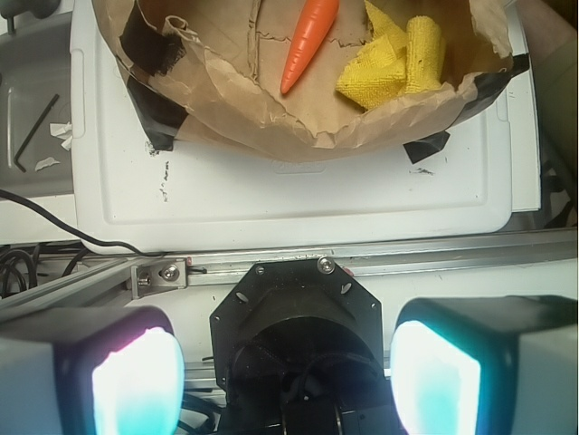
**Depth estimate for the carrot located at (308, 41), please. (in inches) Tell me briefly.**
10.0 inches or so.

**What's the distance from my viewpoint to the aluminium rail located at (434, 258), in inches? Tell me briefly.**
Estimated at 11.3 inches.

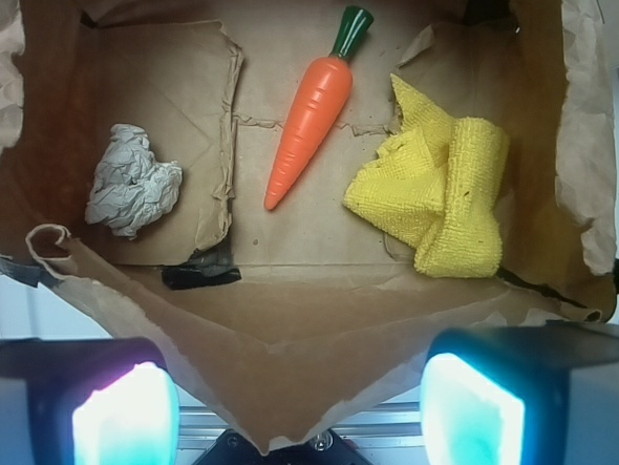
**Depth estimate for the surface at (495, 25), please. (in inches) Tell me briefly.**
7.8 inches or so.

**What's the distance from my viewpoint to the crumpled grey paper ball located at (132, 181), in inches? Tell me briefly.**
Estimated at 7.5 inches.

